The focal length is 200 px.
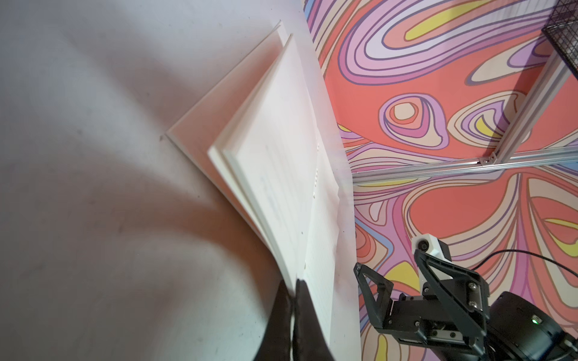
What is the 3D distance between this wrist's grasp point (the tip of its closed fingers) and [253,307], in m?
0.05

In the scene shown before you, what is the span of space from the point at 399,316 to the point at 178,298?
1.009 ft

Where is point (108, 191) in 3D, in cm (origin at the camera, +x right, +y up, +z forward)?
(-6.2, -0.4, 6.9)

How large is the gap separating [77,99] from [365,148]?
0.71 m

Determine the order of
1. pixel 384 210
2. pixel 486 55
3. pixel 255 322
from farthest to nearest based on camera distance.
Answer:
1. pixel 384 210
2. pixel 486 55
3. pixel 255 322

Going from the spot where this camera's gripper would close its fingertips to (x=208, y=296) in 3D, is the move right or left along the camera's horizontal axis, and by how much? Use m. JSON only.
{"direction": "left", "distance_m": 0.041}

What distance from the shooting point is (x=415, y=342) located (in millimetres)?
254

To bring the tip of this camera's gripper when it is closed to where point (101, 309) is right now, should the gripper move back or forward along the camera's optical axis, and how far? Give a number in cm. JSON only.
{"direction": "back", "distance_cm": 3.1}

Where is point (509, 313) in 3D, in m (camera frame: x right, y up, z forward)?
(0.282, -0.163, 0.258)

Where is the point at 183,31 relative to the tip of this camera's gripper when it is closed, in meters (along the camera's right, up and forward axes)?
(-0.055, 0.121, 0.008)

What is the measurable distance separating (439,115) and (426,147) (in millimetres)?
126

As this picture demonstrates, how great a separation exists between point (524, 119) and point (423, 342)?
1.893 feet

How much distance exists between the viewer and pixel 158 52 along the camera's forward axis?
90mm

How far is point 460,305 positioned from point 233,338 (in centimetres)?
23.1

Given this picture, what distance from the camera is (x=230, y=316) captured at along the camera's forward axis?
0.373 ft

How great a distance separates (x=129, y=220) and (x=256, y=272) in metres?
0.09

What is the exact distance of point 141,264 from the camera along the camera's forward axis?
0.08 m

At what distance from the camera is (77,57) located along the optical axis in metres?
0.07

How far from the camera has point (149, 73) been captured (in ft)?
0.28

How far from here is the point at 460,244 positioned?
1.933 ft

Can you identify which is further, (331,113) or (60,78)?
(331,113)

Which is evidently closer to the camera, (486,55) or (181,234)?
(181,234)

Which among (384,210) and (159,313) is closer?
(159,313)

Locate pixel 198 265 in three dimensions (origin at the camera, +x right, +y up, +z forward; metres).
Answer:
(-0.045, -0.040, 0.098)

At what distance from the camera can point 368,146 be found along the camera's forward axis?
67.7 cm

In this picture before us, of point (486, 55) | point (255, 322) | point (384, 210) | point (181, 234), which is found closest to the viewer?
point (181, 234)

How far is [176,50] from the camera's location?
9.9 cm
